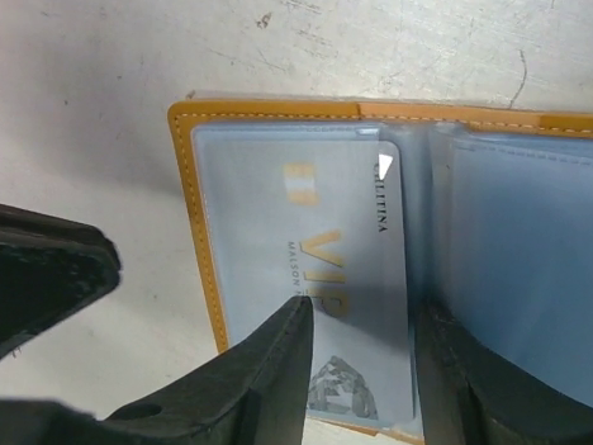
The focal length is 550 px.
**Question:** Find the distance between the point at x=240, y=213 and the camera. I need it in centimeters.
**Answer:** That's 16.3 cm.

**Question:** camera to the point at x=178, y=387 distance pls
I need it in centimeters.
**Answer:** It's about 8.8 cm away.

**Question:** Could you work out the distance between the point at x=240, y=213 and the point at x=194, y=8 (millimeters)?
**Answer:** About 56 mm, straight-line.

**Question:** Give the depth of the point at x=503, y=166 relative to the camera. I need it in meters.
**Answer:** Looks like 0.120 m.

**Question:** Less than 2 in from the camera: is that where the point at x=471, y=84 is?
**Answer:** No.

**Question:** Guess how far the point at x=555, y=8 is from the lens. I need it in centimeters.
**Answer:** I'd estimate 10.7 cm.

